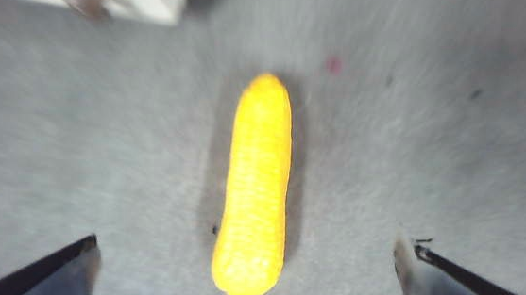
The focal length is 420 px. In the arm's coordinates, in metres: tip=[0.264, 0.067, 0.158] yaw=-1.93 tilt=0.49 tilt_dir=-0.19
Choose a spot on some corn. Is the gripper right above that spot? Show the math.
Corn: at (254, 188)
Spot straight below the gripper: (267, 232)
Gap right in the picture ≈ -0.008 m
Gap up in the picture ≈ 0.026 m
Picture right, in the arm's axes = (cos(yaw), sin(yaw)) = (cos(-1.93), sin(-1.93)) = (-0.352, -0.936)
Picture up, in the arm's axes = (-sin(yaw), cos(yaw)) = (0.936, -0.352)
Move = gap right × picture right + gap up × picture up = -0.008 × (-0.352, -0.936) + 0.026 × (0.936, -0.352) = (0.027, -0.002) m
Target = tip + move = (0.264, 0.067) + (0.027, -0.002) = (0.291, 0.065) m
Distance to move = √(0.027² + (-0.002)²) = 0.027 m
Lined up (within 0.02 m)? 0.027 ≥ 0.02, so no
